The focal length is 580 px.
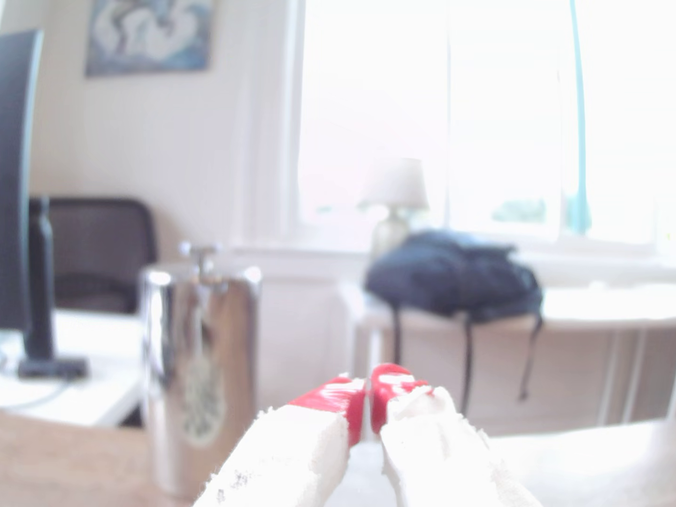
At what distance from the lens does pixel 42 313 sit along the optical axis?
0.752m

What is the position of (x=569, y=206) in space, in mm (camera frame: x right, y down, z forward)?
(832, -171, 1929)

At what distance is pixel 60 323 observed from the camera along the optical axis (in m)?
1.048

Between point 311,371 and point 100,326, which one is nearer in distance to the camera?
point 100,326

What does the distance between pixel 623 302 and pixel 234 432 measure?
4.620 feet

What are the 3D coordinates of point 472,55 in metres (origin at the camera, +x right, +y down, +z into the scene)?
(0.479, -0.700, 1.883)

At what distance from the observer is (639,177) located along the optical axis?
1.907m

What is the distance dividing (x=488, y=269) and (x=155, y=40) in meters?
1.371

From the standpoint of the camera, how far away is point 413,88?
189.7cm

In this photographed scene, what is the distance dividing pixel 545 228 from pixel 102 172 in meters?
1.568

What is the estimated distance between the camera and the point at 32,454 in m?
0.480

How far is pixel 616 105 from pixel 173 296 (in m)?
1.967

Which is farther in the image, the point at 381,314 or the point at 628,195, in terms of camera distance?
the point at 628,195

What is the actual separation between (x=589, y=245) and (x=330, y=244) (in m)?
0.946

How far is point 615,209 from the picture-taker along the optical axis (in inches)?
75.66

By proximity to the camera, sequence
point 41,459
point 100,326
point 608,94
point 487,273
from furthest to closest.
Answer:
point 608,94 → point 487,273 → point 100,326 → point 41,459

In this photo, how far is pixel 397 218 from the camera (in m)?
1.443

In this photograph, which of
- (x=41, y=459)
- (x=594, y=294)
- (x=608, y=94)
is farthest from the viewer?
(x=608, y=94)

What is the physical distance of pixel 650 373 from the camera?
78.96 inches

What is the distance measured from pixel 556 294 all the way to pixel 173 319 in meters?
1.428

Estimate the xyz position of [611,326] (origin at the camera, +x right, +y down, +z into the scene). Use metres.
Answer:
(0.701, 0.181, 1.315)

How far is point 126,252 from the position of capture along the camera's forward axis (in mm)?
1752

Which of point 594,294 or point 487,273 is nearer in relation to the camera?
point 487,273
